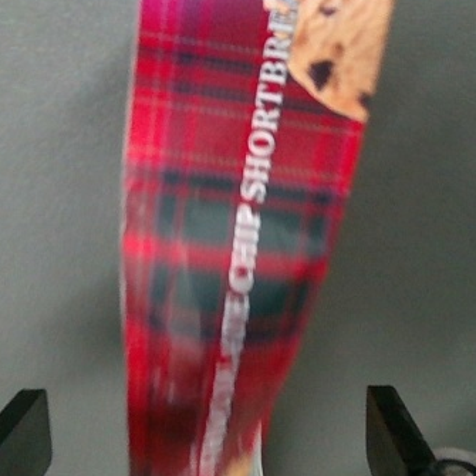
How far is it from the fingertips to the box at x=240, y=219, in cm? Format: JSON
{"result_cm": 7.4}

